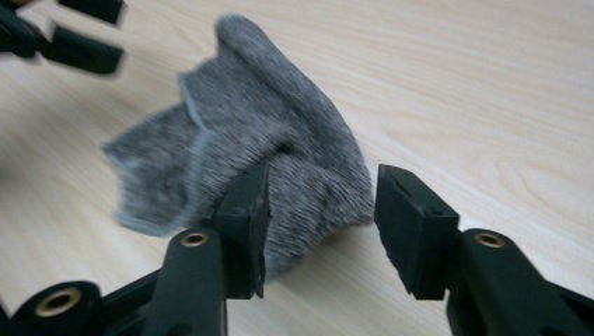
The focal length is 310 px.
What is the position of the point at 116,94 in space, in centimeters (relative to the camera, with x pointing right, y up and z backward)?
(-17.2, 7.2, -29.1)

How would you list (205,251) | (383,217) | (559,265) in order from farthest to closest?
(559,265)
(383,217)
(205,251)

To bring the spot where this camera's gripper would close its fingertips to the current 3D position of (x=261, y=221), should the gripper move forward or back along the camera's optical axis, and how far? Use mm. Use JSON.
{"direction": "back", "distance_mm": 29}

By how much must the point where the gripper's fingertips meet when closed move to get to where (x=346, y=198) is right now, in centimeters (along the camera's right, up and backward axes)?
(2.0, -0.9, -6.2)

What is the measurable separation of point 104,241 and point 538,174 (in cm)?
29.4

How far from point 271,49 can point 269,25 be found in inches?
4.49

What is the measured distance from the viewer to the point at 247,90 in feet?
0.792

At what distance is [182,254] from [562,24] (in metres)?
0.373

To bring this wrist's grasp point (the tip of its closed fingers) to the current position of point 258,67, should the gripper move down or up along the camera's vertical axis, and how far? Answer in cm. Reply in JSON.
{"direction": "up", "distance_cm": 8.4}

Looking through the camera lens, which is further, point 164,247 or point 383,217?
point 164,247

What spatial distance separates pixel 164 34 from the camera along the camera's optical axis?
33.8 centimetres

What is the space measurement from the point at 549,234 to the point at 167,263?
0.692 feet

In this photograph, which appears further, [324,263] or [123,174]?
[123,174]

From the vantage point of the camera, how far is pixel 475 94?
24.2 cm

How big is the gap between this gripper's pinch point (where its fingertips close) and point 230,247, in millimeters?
47

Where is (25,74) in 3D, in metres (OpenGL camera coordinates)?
(-0.288, 0.100, -0.322)

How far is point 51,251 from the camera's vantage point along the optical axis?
20.6cm

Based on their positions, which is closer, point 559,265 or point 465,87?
point 559,265

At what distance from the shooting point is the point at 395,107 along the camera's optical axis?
0.243 metres

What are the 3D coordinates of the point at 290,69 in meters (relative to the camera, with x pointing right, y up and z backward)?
(-0.004, 0.073, -0.221)

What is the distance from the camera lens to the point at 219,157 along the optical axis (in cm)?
19.0

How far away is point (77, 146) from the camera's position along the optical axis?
258 millimetres

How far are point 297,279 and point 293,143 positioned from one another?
0.279 feet

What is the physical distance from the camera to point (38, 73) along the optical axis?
0.322m

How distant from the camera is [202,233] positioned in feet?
0.237

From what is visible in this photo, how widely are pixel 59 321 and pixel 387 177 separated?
0.277 ft

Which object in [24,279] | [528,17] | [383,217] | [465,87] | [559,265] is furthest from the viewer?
[528,17]
